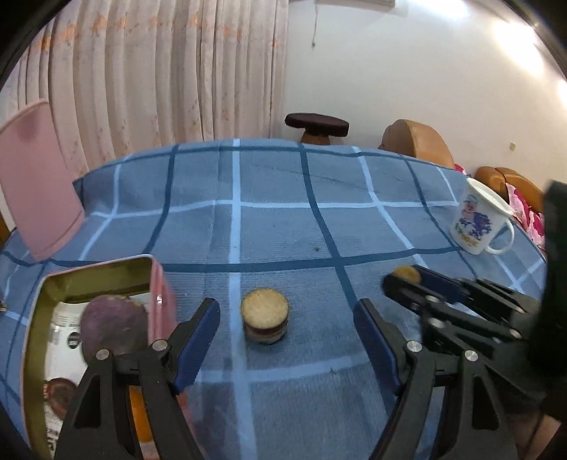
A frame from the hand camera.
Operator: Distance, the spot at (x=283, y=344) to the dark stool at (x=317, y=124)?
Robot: 192.8 centimeters
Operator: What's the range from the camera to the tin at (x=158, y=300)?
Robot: 12.4 centimeters
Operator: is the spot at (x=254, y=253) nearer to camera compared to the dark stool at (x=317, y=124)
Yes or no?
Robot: yes
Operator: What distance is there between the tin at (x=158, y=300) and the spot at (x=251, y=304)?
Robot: 6.5 centimeters
